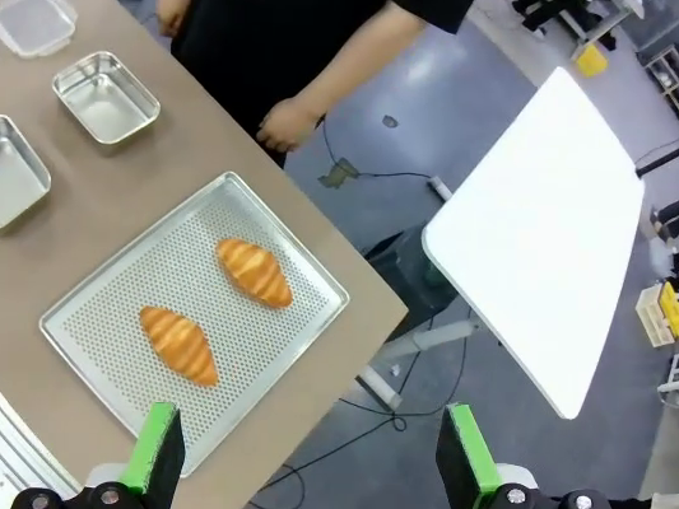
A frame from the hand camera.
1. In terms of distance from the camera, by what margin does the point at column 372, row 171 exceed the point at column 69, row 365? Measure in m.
Around 1.55 m deeper.
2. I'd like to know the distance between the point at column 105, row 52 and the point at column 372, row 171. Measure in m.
It comes to 1.53 m.
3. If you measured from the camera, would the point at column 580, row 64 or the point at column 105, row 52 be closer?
It's the point at column 105, row 52.
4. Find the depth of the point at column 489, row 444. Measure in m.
Close to 1.89 m.
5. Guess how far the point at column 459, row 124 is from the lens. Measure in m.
Estimated at 2.53 m.
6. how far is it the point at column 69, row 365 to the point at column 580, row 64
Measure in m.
Approximately 4.85 m.
